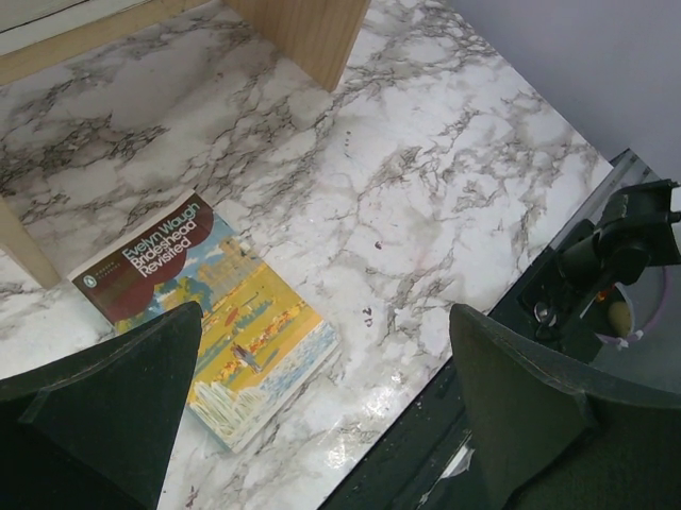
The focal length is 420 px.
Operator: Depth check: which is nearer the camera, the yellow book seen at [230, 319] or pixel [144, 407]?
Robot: pixel [144, 407]
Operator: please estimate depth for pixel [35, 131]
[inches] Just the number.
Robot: 15.5
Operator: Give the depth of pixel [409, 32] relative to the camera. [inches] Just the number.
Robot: 25.5
